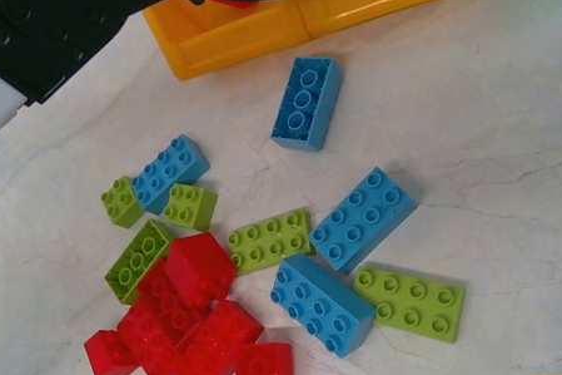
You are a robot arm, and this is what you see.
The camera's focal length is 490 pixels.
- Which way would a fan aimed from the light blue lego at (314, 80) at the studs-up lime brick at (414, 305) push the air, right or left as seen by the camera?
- Right.
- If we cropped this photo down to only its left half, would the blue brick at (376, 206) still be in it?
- No.
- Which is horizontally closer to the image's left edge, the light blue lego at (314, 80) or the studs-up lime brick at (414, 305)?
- The light blue lego.
